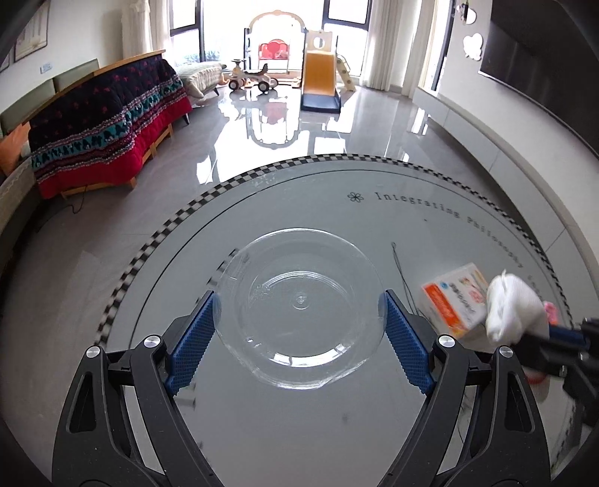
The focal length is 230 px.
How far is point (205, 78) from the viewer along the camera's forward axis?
1449 millimetres

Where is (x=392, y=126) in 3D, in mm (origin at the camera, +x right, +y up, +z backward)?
(808, 987, -1743)

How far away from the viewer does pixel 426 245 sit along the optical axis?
0.283 m

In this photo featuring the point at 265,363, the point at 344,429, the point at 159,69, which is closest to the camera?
the point at 265,363

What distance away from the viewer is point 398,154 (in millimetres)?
1373

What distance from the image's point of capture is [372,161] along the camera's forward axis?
41.0cm

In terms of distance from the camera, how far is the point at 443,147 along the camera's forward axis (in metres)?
1.606

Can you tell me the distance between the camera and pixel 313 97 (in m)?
1.859

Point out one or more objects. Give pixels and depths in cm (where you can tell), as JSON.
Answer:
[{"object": "round grey table", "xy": [374, 217], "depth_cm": 31.0}, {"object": "clear plastic plate", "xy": [300, 262]}, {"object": "yellow slide", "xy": [320, 78], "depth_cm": 190.7}]

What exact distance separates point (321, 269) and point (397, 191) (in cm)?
30.0

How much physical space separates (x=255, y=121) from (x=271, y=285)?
1732 millimetres

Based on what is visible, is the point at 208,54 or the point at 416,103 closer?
the point at 416,103

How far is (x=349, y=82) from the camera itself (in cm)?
233.7

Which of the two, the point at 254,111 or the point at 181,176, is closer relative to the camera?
the point at 181,176

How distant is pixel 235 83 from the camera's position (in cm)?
209.5

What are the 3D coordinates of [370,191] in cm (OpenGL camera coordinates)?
(11.1, 7.5, -34.7)

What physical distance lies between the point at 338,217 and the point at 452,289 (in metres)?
0.172

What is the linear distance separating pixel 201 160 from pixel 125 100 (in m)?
0.568
